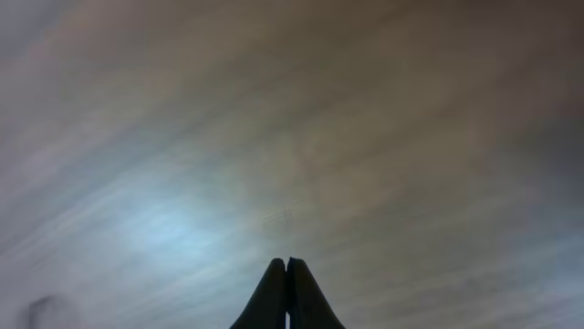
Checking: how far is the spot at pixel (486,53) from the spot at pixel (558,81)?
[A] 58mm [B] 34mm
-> [A] 58mm
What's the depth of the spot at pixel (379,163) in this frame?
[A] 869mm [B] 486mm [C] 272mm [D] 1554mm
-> [C] 272mm
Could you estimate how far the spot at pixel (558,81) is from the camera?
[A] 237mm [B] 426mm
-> [A] 237mm
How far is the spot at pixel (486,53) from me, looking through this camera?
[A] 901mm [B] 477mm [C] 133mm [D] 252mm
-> [D] 252mm
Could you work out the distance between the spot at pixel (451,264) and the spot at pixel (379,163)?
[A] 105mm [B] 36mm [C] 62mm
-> [A] 105mm
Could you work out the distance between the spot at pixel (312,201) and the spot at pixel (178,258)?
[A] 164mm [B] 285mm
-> [A] 164mm
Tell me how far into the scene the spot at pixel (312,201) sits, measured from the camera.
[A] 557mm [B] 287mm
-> [B] 287mm
